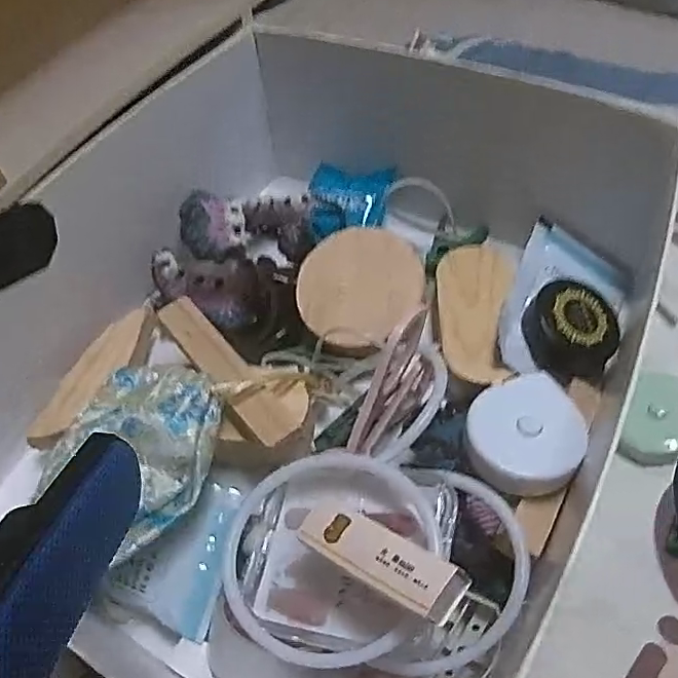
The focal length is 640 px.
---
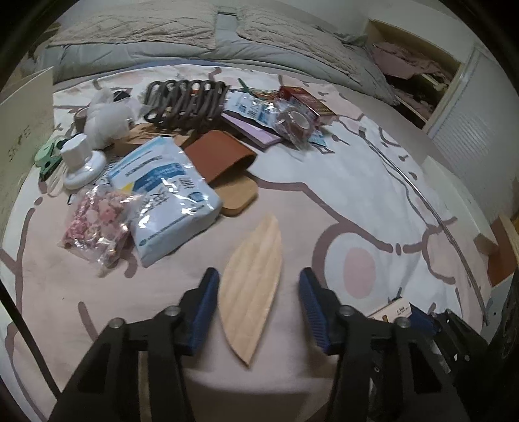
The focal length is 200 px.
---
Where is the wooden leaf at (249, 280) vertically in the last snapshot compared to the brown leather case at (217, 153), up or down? down
